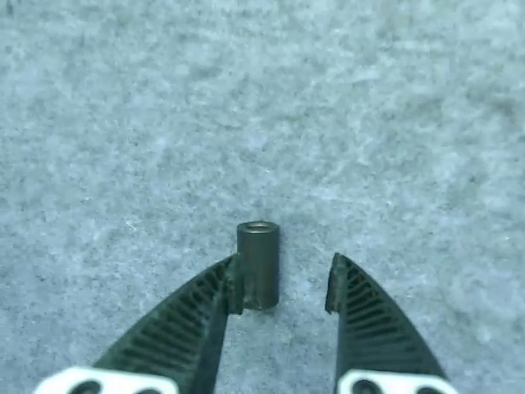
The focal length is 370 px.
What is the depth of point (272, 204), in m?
0.16
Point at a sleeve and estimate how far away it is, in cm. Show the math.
Location: (258, 264)
Edge pixels: (258, 221), (258, 309)
Apparent span = 309 - 221 = 88 px
Real span ~ 3.6 cm
Distance = focal length * real span / apparent span = 370 * 3.6 / 88 = 15.1 cm
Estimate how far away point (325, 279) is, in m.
0.16
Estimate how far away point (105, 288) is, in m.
0.19
